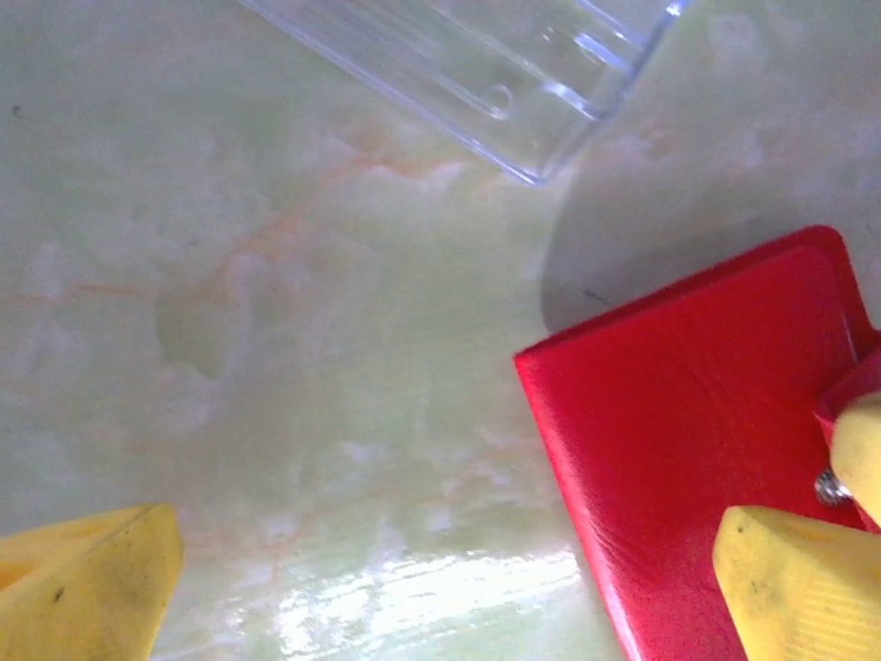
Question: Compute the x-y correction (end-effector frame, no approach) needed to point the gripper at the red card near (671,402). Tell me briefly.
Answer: About 4.6 cm right and 0.5 cm up.

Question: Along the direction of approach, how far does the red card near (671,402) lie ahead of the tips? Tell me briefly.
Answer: 2.3 cm forward.

